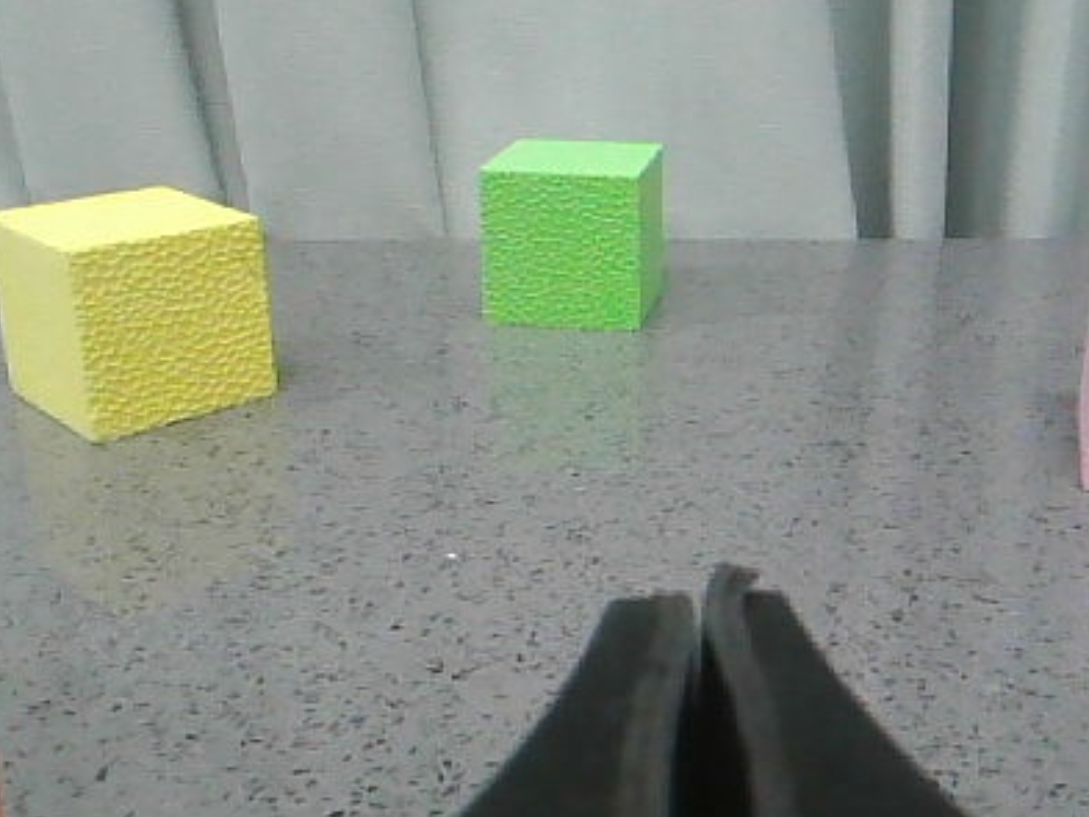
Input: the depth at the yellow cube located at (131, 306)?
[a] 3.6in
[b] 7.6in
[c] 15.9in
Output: c
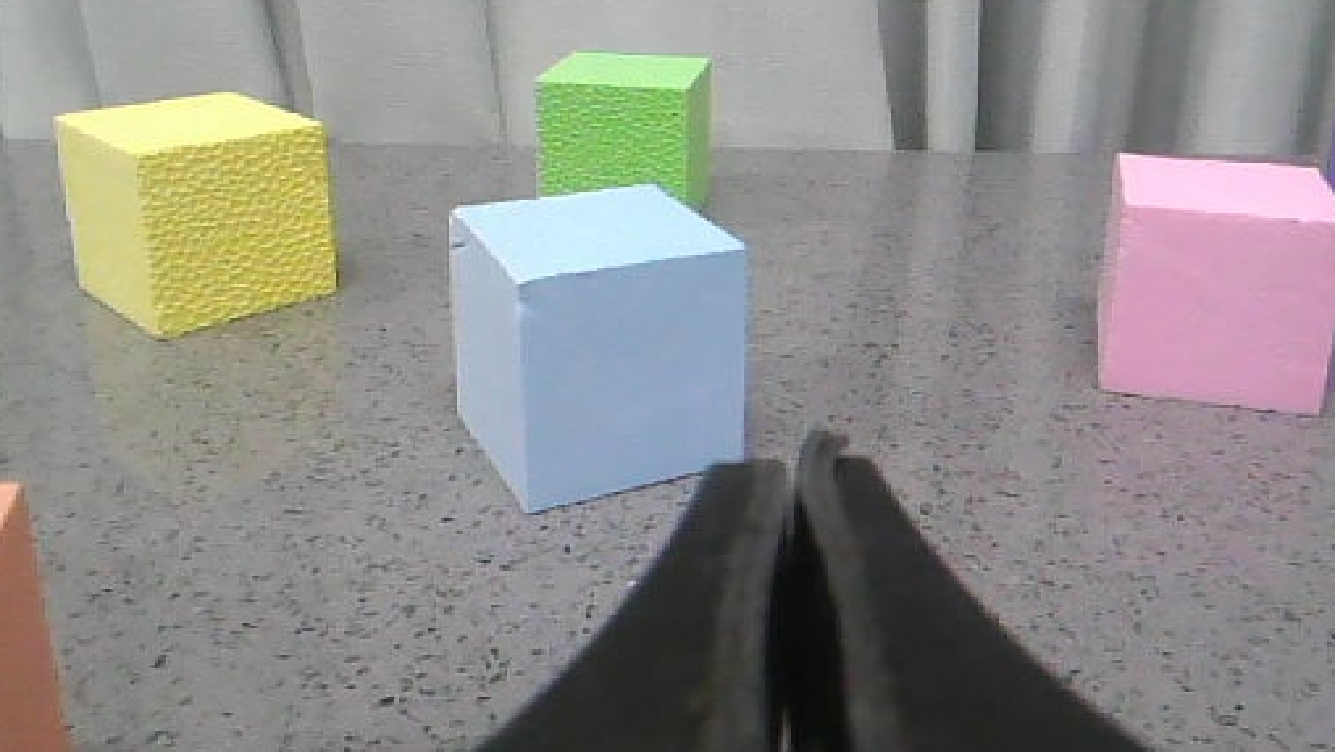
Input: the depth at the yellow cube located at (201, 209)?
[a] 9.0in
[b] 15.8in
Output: b
